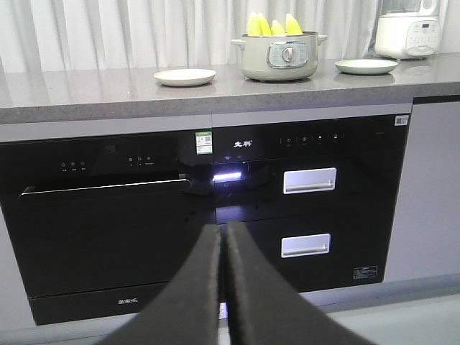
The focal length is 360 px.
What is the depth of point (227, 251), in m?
0.10
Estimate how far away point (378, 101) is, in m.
1.02
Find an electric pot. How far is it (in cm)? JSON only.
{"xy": [286, 57], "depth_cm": 102.8}
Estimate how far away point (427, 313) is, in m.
1.30
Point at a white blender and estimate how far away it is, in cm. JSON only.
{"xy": [407, 28], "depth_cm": 138.5}
